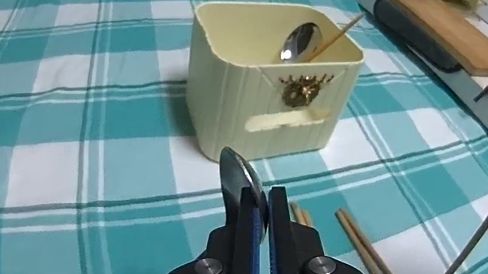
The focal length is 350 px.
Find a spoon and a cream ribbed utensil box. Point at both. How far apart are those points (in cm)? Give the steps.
Spoon: at (304, 39), depth ≈ 42.8 cm
Cream ribbed utensil box: at (251, 103), depth ≈ 31.3 cm
Difference across the image ≈ 10.4 cm
Depth difference = 42.8 - 31.3 = 11.5 cm
Total distance = sqrt(difference across the image^2 + depth difference^2) = sqrt(10.4^2 + 11.5^2) = 15.5 cm
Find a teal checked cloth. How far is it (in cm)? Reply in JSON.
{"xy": [51, 174], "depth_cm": 29.8}
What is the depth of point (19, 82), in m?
0.382
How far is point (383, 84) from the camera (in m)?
0.548
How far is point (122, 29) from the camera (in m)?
0.518
